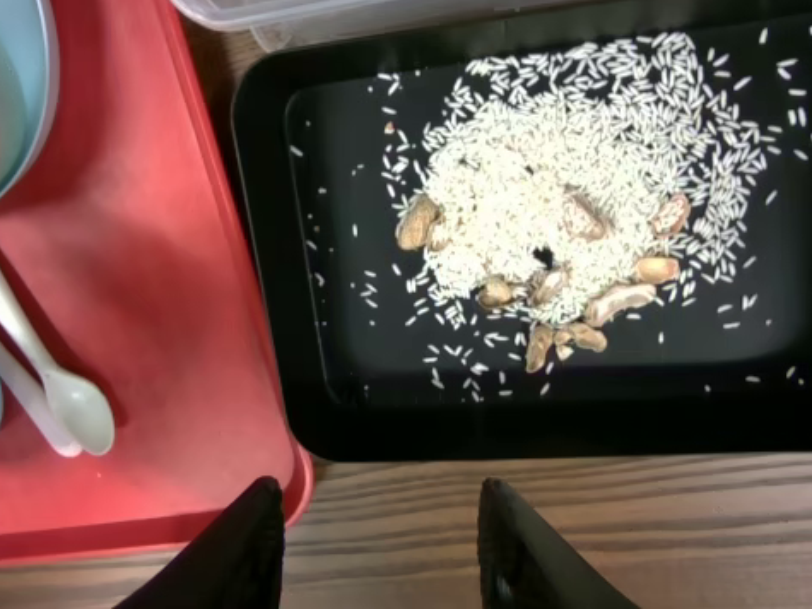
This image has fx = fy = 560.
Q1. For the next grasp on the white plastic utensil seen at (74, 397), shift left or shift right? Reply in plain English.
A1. Aligning the TCP with the white plastic utensil seen at (74, 397) requires a shift to the left.

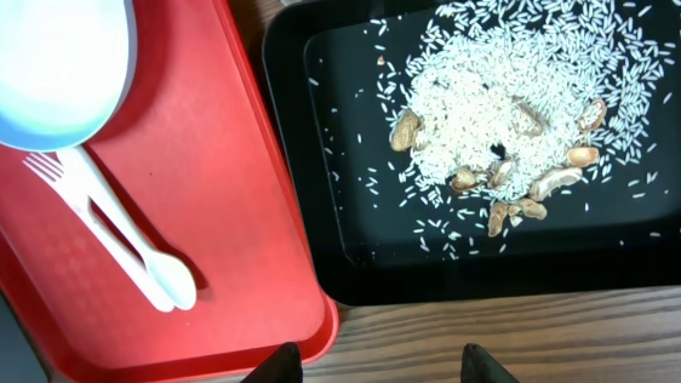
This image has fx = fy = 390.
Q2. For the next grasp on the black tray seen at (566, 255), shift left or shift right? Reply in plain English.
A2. Aligning the TCP with the black tray seen at (566, 255) requires a shift to the right.

